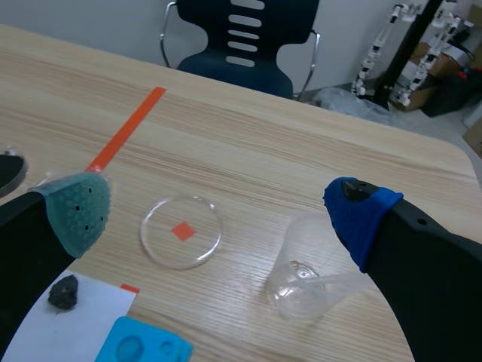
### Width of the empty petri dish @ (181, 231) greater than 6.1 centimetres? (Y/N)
Y

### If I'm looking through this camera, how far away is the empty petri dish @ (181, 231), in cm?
34.0 centimetres

